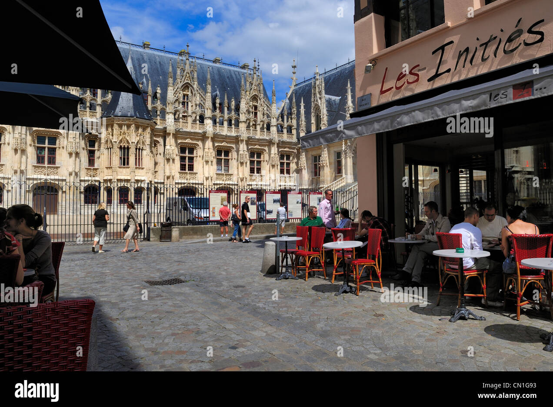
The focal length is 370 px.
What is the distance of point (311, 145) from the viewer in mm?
7932

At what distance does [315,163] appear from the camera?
3769 cm

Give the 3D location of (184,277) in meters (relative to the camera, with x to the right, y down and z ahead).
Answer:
(-1.90, 1.53, 7.65)

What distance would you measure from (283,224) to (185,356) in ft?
47.8

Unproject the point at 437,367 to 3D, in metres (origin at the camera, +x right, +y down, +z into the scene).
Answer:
(1.39, 1.41, 3.21)

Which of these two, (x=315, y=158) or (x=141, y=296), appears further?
(x=315, y=158)

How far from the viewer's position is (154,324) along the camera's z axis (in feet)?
14.8

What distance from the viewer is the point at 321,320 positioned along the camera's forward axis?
182 inches

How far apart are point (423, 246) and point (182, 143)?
29268 mm

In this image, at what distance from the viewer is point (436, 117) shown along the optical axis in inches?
218

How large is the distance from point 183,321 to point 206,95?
32.5 metres

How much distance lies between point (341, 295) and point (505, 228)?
8.17ft

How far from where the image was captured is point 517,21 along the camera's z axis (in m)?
5.80

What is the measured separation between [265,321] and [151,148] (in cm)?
2850

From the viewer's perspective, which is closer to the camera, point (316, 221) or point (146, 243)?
point (316, 221)

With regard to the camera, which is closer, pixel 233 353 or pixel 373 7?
pixel 233 353

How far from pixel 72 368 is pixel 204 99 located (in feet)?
115

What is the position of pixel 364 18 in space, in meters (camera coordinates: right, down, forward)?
(2.05, -4.32, 8.64)

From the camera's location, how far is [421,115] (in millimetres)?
5748

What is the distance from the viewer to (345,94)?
36.5 metres

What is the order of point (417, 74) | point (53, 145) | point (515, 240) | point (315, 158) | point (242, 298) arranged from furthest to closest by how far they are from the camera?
point (315, 158) > point (53, 145) > point (417, 74) > point (242, 298) > point (515, 240)

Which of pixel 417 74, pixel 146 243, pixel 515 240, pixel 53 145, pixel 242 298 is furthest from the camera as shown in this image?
pixel 53 145

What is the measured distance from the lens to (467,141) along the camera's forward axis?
9289 mm
